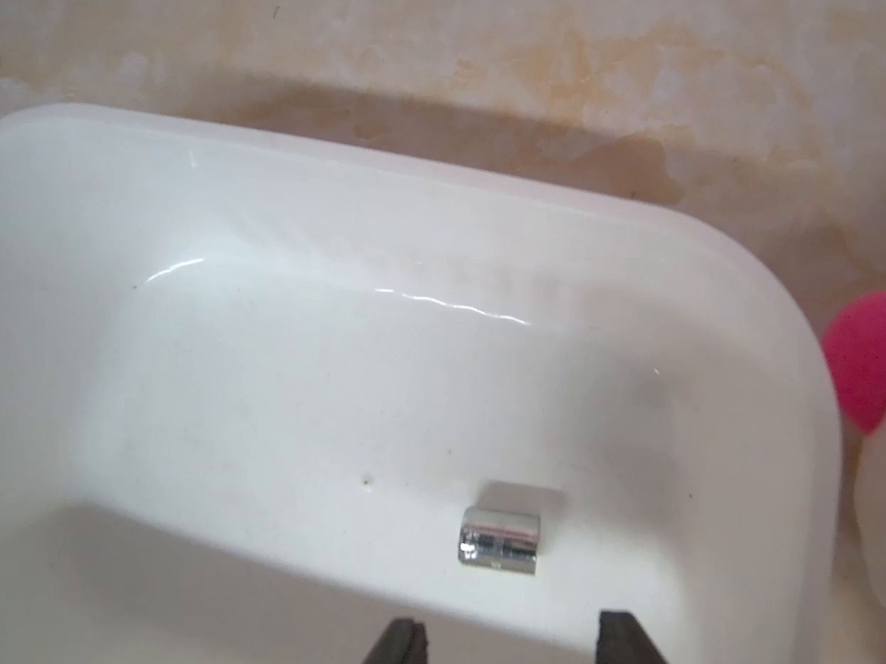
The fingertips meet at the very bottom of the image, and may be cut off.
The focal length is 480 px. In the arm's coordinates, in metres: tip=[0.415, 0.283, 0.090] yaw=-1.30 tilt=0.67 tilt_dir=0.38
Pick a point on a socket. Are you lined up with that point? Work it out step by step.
Socket: at (501, 541)
Where the gripper would land if lowered vertically: (522, 587)
Gap right in the image ~ -0.006 m
Gap up in the image ~ 0.015 m
Image right, in the arm's axes = (cos(yaw), sin(yaw)) = (cos(-1.30), sin(-1.30)) = (0.267, -0.964)
Image up, in the arm's axes = (-sin(yaw), cos(yaw)) = (0.964, 0.267)
Move = gap right * image right + gap up * image up = -0.006 * (0.267, -0.964) + 0.015 * (0.964, 0.267) = (0.013, 0.010) m
Goal = tip + move = (0.415, 0.283) + (0.013, 0.010) = (0.428, 0.293) m
Distance to move = sqrt(0.013**2 + 0.010**2) = 0.016 m
Lined up (within 0.02 m)? 0.016 < 0.02, so yes
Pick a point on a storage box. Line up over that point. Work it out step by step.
Storage box: at (39, 256)
Where the gripper would land if lowered vertically: (522, 587)
Gap right in the image ~ -0.160 m
Gap up in the image ~ 0.100 m
Image right, in the arm's axes = (cos(yaw), sin(yaw)) = (cos(-1.30), sin(-1.30)) = (0.267, -0.964)
Image up, in the arm's axes = (-sin(yaw), cos(yaw)) = (0.964, 0.267)
Move = gap right * image right + gap up * image up = -0.160 * (0.267, -0.964) + 0.100 * (0.964, 0.267) = (0.054, 0.181) m
Goal = tip + move = (0.415, 0.283) + (0.054, 0.181) = (0.469, 0.464) m
Distance to move = sqrt(0.054**2 + 0.181**2) = 0.189 m
Lined up to begin with (within 0.02 m)? 0.189 >= 0.02, so no
